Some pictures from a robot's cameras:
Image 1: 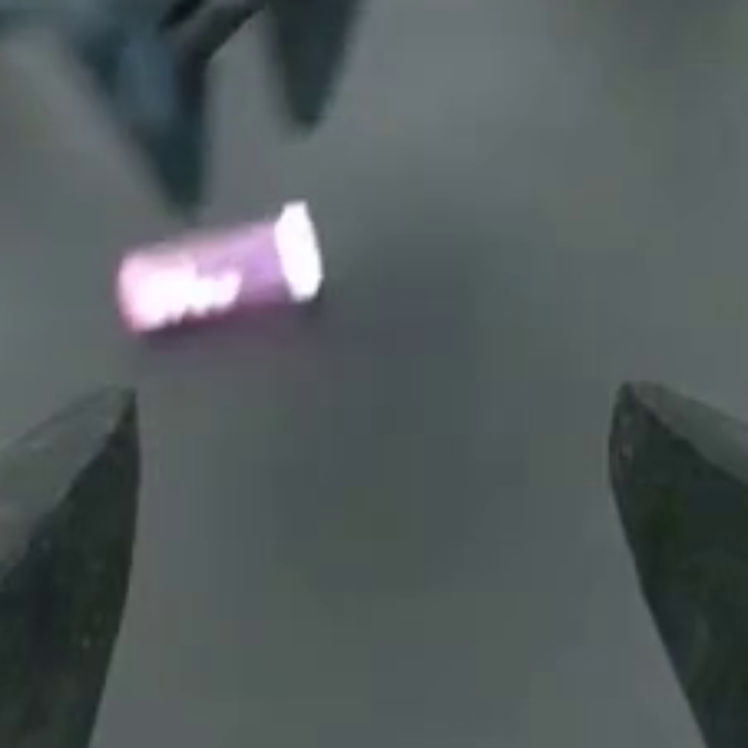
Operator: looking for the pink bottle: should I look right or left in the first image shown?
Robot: left
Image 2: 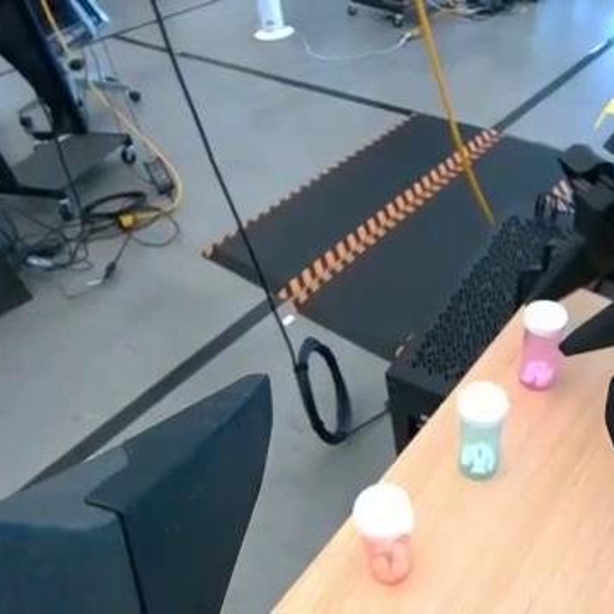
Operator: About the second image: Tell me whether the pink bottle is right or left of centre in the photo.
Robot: right
